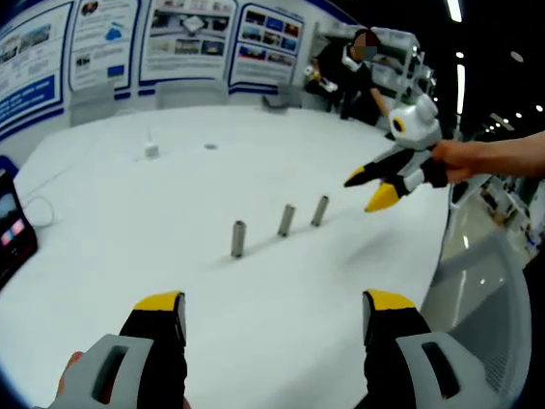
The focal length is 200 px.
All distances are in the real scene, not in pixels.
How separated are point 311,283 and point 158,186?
317 mm

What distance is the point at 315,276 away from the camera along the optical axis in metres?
0.260

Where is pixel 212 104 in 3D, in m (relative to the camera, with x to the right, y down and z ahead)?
(-0.338, -0.563, 1.025)

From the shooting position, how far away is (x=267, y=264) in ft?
0.865

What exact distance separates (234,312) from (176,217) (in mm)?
176

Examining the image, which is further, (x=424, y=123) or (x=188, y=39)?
(x=188, y=39)

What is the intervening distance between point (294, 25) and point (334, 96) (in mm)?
1528

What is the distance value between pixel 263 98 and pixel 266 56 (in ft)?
5.101

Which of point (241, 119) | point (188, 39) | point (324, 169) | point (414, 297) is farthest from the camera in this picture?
point (188, 39)

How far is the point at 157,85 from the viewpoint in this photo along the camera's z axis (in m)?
0.778

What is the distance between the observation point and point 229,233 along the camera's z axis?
0.294 metres

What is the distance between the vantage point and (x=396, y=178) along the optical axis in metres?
0.229

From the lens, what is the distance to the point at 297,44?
2.130 metres

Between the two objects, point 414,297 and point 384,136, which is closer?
point 414,297

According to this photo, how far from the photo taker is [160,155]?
1.476 ft

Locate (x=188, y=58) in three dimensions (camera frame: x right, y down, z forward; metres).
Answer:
(-0.849, -1.472, 1.555)

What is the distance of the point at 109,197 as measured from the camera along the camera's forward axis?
29.3cm

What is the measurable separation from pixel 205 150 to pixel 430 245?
0.604 m

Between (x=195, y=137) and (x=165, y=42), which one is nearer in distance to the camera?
(x=195, y=137)

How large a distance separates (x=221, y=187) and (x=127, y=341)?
348mm

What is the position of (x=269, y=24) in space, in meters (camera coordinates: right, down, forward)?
(-0.030, -2.137, 1.739)

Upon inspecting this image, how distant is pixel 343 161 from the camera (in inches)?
25.19

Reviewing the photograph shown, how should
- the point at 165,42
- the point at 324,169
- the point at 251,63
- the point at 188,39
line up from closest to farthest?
1. the point at 324,169
2. the point at 165,42
3. the point at 188,39
4. the point at 251,63
